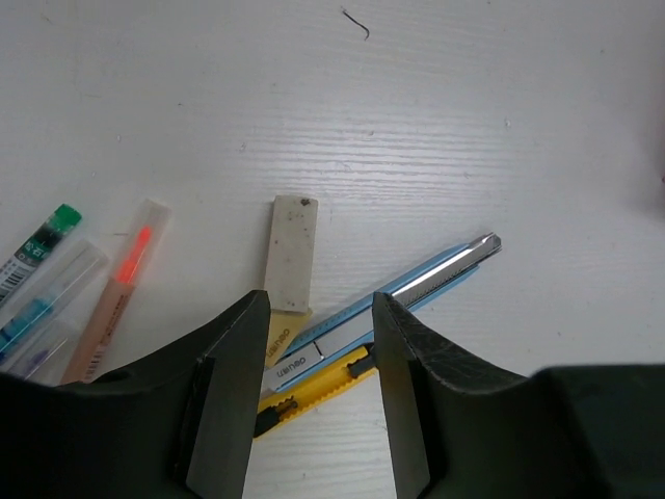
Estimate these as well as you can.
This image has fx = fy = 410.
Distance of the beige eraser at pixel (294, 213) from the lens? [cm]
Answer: Approximately 18.7 cm.
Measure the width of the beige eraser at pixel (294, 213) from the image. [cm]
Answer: 1.9 cm wide.
